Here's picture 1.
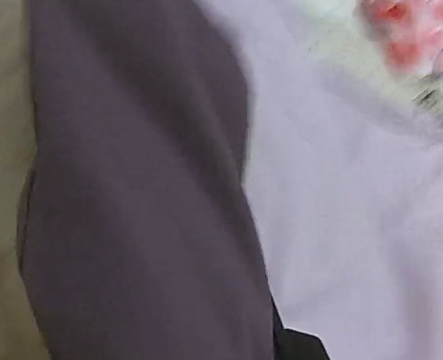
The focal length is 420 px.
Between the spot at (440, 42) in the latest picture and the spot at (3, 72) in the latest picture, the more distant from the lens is the spot at (440, 42) in the latest picture.
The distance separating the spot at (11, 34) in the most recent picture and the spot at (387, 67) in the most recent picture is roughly 0.766 m.
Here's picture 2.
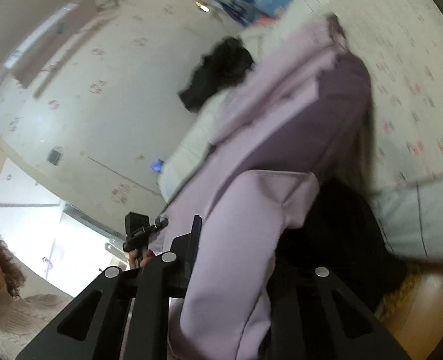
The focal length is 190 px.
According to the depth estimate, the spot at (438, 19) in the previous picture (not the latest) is 0.985 m from the camera.
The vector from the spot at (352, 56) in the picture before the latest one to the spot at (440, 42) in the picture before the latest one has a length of 0.430 m.
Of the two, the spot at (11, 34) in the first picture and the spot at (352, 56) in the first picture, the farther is the spot at (352, 56) in the first picture.
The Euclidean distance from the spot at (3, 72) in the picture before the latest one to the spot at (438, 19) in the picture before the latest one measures 1.114 m.
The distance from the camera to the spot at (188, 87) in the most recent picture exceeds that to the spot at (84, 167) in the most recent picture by 0.206 m.
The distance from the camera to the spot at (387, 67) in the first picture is 0.831 m.
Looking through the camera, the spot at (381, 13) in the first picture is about 0.864 m away.
